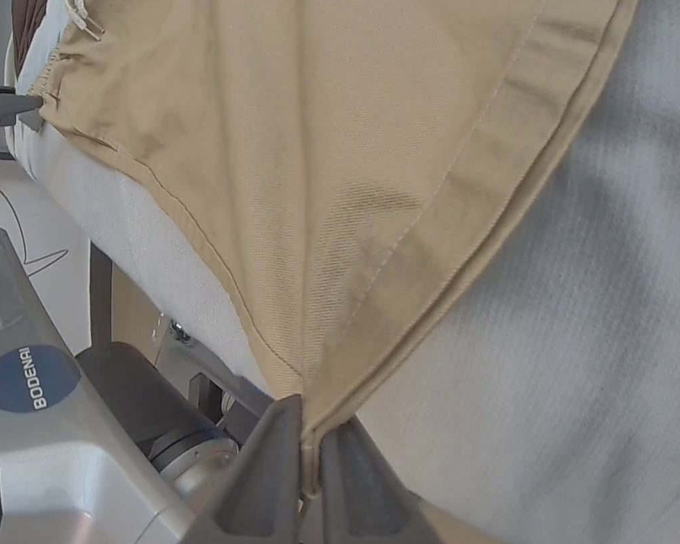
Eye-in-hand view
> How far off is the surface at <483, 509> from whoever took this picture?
15.3 cm
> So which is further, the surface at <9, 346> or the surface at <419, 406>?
the surface at <9, 346>
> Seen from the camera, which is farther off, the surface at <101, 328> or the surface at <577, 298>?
the surface at <101, 328>
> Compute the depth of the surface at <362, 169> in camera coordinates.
12.6 cm
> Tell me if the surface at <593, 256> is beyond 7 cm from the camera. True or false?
true
